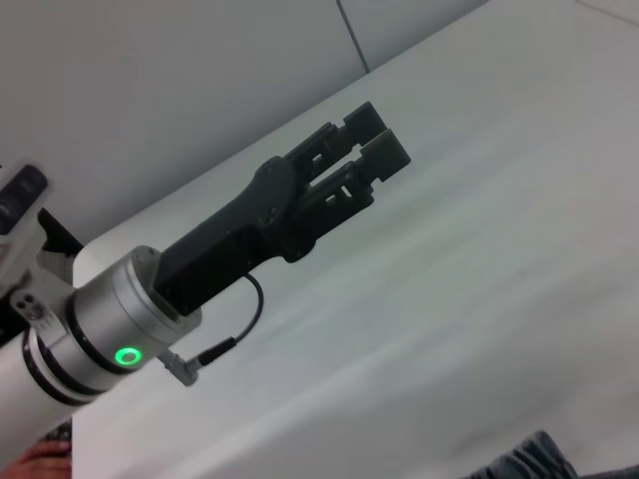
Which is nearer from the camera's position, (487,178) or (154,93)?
(487,178)

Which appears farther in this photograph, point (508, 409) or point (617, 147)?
point (617, 147)

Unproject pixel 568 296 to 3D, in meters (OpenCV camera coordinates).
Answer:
(0.148, 0.034, 0.372)

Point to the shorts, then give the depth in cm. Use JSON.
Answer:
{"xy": [524, 461], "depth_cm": 31.7}

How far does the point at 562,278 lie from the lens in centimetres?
38.3

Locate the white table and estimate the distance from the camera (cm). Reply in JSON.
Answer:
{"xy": [479, 259], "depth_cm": 42.2}

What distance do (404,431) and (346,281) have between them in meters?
0.138

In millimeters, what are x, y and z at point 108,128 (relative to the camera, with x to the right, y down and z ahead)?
(-234, -121, 655)

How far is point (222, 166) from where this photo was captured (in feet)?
2.221

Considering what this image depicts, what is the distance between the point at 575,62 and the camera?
0.527 metres

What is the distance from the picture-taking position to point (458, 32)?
65.0 cm

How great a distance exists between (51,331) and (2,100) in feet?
1.386

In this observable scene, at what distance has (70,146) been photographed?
0.654 metres

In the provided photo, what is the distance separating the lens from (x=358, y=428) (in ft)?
1.224

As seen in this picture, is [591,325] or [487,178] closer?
[591,325]

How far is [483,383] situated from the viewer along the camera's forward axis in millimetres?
357

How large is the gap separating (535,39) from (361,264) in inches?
11.46

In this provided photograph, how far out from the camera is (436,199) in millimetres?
485

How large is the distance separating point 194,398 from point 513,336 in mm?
235
